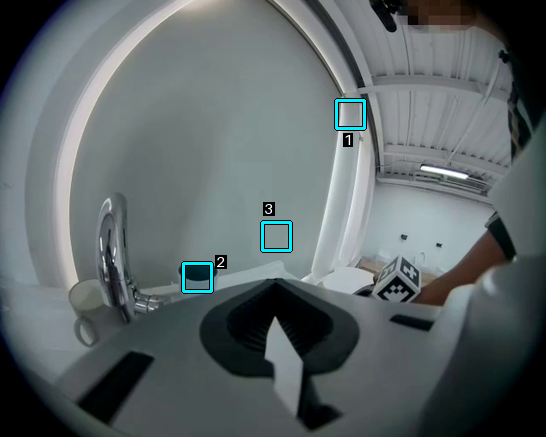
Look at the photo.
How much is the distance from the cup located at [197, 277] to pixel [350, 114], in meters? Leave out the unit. 1.74
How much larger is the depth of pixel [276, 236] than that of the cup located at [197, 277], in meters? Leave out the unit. 0.45
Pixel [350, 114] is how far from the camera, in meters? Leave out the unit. 1.03
